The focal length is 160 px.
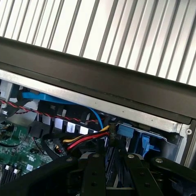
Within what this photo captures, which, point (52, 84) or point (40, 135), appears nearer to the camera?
point (52, 84)

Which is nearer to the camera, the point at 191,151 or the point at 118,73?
the point at 118,73

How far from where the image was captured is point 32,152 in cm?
32.9

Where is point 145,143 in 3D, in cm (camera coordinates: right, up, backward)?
(5.3, -5.2, -18.1)

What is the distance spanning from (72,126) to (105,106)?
3.89 inches

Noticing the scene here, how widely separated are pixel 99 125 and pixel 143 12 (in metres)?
0.257

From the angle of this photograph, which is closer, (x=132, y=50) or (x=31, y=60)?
(x=31, y=60)

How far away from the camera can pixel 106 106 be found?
6.29 inches

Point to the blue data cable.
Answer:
[45, 98]

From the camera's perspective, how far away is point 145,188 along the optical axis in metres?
0.071

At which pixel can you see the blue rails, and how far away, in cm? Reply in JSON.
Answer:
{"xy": [131, 132], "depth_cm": 16.4}

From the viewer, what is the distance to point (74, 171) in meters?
0.097

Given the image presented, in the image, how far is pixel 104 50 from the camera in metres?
0.343

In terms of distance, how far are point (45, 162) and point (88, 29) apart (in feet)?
0.981

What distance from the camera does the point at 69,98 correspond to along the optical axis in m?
0.167

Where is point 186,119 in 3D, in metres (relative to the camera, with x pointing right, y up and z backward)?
(0.081, -0.020, -0.146)

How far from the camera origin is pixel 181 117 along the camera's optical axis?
14.7 centimetres

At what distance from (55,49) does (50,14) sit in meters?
0.084

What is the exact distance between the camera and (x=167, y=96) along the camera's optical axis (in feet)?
0.489
